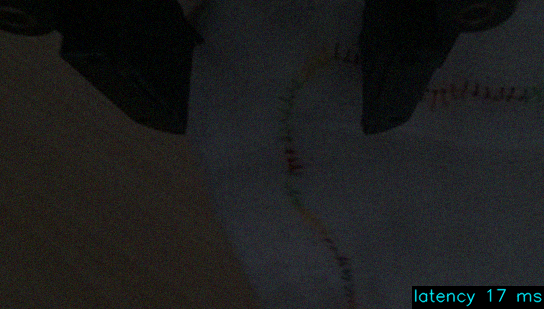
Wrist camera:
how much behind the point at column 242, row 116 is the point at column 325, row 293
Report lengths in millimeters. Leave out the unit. 29
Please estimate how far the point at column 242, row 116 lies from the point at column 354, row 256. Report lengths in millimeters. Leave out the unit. 48
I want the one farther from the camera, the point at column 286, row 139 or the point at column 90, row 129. point at column 90, row 129
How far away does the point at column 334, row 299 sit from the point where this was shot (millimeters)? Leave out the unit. 132
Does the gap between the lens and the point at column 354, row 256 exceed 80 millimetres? yes
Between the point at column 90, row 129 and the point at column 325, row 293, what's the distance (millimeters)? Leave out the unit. 82
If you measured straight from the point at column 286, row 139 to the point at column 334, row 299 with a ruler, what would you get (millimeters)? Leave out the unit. 55
